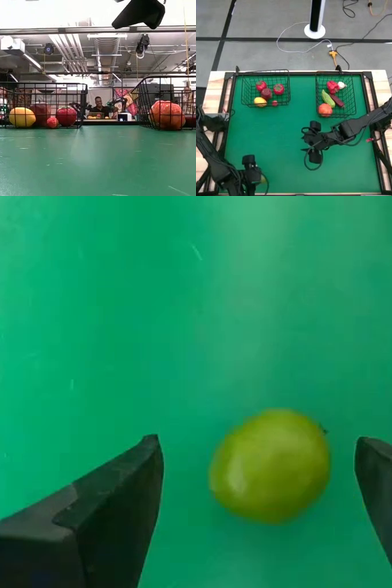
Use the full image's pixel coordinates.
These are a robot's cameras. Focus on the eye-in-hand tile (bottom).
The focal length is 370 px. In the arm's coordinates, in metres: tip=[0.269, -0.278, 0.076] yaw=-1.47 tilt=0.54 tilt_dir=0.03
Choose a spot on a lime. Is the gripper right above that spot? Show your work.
Lime: at (270, 463)
Spot straight below the gripper: (252, 453)
Offset right in the image ~ 0.006 m
Offset up in the image ~ -0.004 m
Image right, in the arm's axes = (cos(yaw), sin(yaw)) = (cos(-1.47), sin(-1.47)) = (0.101, -0.995)
Image up, in the arm's axes = (-sin(yaw), cos(yaw)) = (0.995, 0.101)
Move = offset right * image right + offset up * image up = 0.006 * (0.101, -0.995) + (-0.004) * (0.995, 0.101) = (-0.003, -0.006) m
New position = tip + move = (0.269, -0.278) + (-0.003, -0.006) = (0.266, -0.284) m
Distance to move = sqrt((-0.003)**2 + (-0.006)**2) = 0.007 m
Lined up (within 0.02 m)? 0.007 < 0.02, so yes
